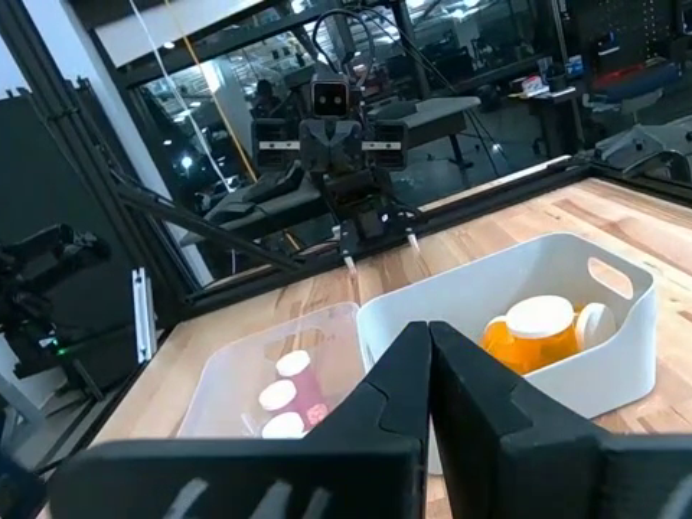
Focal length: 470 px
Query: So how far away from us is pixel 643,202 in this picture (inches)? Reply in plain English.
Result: About 22in.
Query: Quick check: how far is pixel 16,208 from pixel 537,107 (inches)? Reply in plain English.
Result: It comes to 114in.
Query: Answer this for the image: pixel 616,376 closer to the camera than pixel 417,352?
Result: no
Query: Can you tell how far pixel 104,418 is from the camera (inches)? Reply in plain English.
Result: The depth is 22in.
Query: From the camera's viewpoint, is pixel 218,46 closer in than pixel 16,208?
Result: no
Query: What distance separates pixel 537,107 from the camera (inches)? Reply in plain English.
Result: 106in or so.
